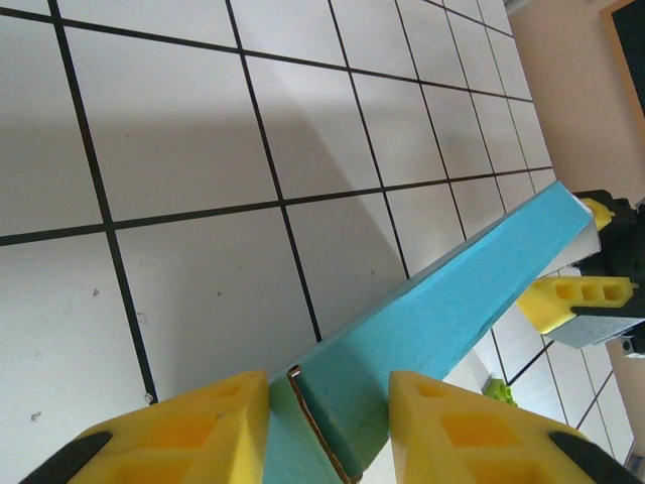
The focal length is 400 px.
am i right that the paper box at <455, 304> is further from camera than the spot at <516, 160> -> No.
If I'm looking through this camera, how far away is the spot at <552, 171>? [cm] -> 57.1 centimeters.
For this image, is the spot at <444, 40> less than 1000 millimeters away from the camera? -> Yes.
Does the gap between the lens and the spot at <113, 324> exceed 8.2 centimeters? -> Yes.
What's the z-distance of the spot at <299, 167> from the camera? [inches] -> 10.3 inches.
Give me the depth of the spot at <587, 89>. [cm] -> 56.2 centimeters.
